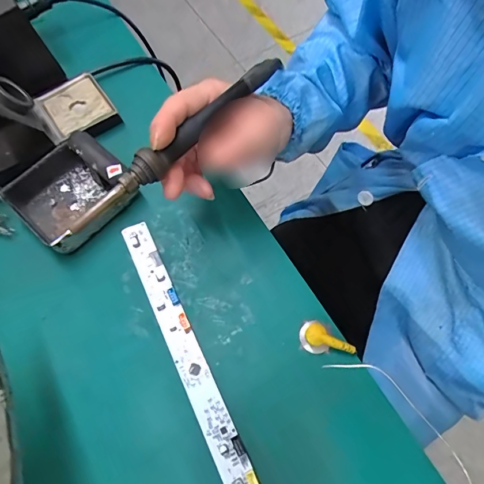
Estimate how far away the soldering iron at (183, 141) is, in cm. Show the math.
Edge pixels: (74, 234), (260, 63)
Physical size across the view: about 17.0 cm
Apparent size = sqrt((260 - 74)^2 + (234 - 63)^2) = 253 px
Focal length: about 390 px
Depth = focal length * physical size / apparent size = 390 * 17.0 / 253 = 26.2 cm
